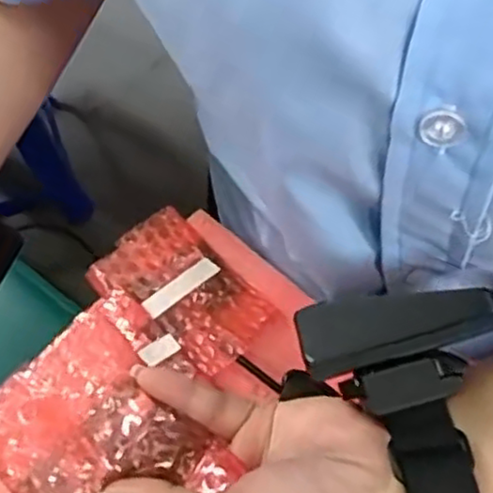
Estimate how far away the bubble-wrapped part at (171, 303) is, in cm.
39.8
